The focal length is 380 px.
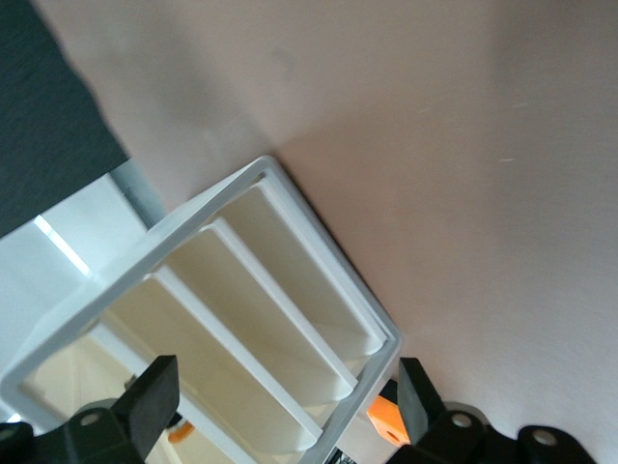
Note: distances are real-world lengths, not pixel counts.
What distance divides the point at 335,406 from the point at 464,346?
0.527 ft

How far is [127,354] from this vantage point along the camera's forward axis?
0.305m

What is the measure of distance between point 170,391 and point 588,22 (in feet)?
0.763

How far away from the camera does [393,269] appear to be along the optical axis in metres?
0.384

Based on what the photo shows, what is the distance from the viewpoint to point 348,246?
1.356ft

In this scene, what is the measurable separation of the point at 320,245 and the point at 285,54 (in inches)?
7.68

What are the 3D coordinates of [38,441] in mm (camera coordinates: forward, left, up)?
(101, 74, -56)

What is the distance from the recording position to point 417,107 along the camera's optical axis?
0.802ft

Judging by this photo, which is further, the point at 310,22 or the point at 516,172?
the point at 310,22

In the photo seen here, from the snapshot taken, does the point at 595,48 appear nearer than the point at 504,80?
Yes

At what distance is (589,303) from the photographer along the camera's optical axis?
25.4cm

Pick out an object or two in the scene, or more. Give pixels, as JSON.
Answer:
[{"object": "drawer fronts", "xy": [261, 320]}]

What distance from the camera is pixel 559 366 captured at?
31.5 centimetres

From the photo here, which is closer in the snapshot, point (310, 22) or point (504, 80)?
point (504, 80)

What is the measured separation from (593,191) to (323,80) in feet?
0.623

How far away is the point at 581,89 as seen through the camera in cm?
17.9

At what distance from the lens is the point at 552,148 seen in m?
0.205

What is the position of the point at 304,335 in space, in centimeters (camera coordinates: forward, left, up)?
(40.4, 0.8, -10.8)
